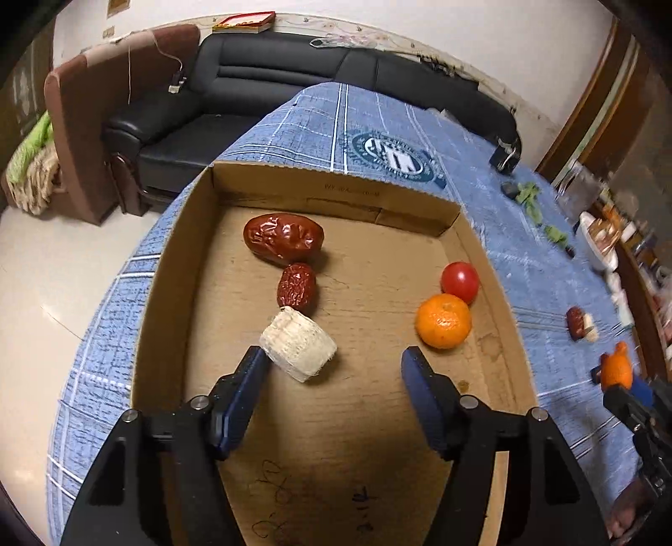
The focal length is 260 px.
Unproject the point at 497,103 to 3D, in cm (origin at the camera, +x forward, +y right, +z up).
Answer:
(91.4, 85.9, 95.1)

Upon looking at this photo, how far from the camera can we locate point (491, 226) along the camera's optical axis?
27.9 centimetres

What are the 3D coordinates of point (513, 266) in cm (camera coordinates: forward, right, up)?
(24.5, 20.4, 1.8)

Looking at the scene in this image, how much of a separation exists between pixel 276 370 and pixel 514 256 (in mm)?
292

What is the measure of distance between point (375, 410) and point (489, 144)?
71.2 cm

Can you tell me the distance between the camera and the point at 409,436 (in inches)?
4.70

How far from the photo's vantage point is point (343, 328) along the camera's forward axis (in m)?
0.15

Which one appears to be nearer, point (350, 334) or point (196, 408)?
point (196, 408)

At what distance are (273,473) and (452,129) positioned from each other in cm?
67.3

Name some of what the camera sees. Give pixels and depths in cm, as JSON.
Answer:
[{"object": "small date", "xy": [296, 284], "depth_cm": 13.2}, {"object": "cherry tomato", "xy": [460, 282], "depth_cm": 16.9}, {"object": "cardboard tray", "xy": [177, 269], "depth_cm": 11.6}, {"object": "black sofa", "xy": [261, 93], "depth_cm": 94.2}, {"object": "large red date", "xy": [284, 240], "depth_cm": 14.1}]

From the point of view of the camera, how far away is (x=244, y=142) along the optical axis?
24.0cm

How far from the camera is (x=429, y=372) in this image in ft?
0.31

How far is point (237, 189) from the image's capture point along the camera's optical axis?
0.549 feet

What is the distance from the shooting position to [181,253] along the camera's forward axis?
0.398 feet

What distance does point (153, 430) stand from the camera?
2.28 inches

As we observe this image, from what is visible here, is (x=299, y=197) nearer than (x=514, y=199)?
Yes

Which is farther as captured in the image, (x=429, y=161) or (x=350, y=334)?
(x=429, y=161)

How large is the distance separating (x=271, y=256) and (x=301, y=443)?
103mm
